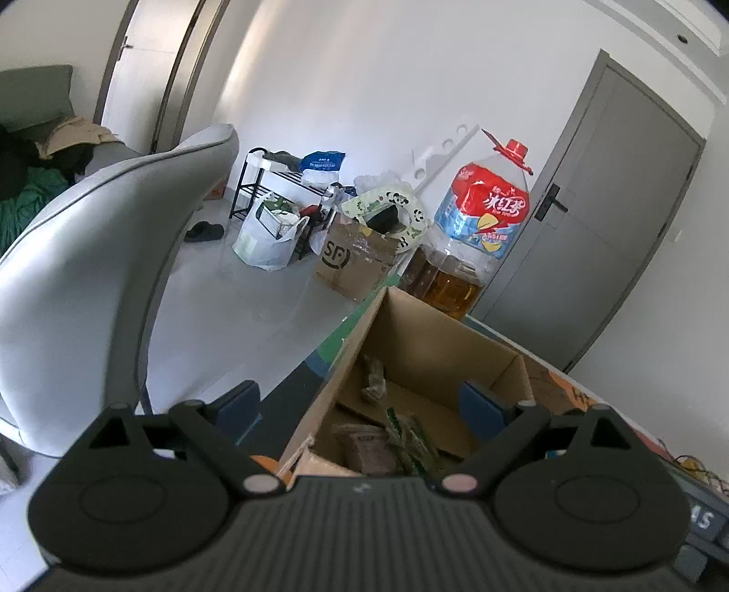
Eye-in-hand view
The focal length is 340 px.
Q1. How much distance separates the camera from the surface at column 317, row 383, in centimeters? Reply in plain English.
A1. The depth of the surface at column 317, row 383 is 31.2 centimeters.

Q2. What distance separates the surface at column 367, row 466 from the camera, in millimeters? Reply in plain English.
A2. Measured from the camera, the surface at column 367, row 466 is 219 millimeters away.

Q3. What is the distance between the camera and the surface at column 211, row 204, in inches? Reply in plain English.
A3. The depth of the surface at column 211, row 204 is 86.7 inches.

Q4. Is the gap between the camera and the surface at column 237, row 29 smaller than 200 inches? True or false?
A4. true

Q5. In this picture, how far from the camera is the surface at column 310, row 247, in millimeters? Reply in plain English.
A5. The distance from the camera to the surface at column 310, row 247 is 2102 millimeters.

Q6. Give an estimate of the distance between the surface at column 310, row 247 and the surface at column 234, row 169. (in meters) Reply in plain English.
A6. In the real scene, the surface at column 310, row 247 and the surface at column 234, row 169 are separated by 0.907 meters, point to point.

